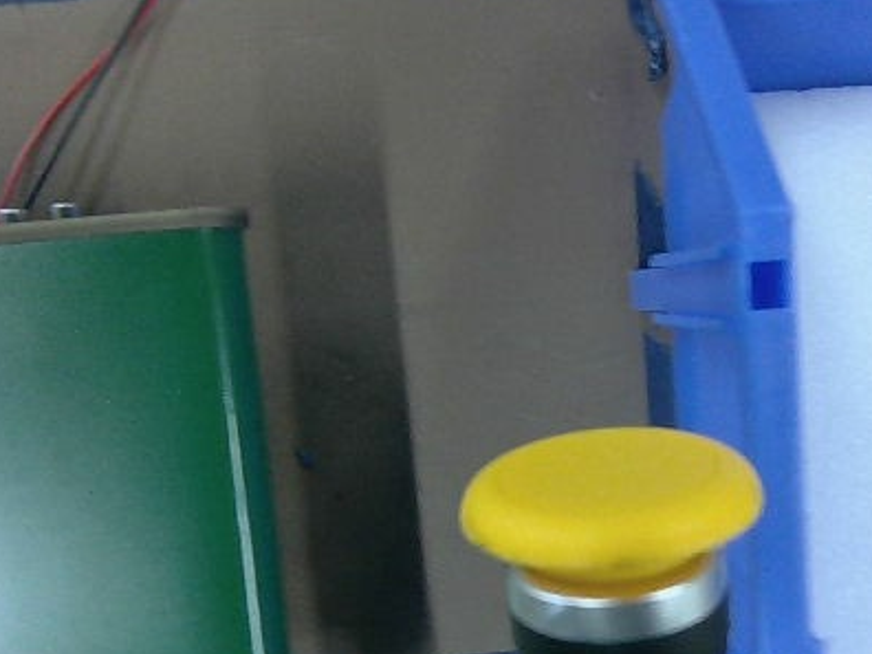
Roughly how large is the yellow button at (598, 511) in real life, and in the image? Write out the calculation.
Actual size ~ 4.1 cm
Edges: (461, 511), (758, 511)
Size in pixels = 758 - 461 = 297 px
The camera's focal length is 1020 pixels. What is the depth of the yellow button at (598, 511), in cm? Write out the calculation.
Distance from the camera = focal length * actual size / size in pixels = 1020 * 4.1 / 297 = 14.1 cm
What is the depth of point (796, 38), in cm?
29.9
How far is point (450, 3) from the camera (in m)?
0.340
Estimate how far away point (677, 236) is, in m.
0.326
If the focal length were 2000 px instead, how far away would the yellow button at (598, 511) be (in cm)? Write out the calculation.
Distance from the camera = focal length * actual size / size in pixels = 2000 * 4.1 / 297 = 27.6 cm
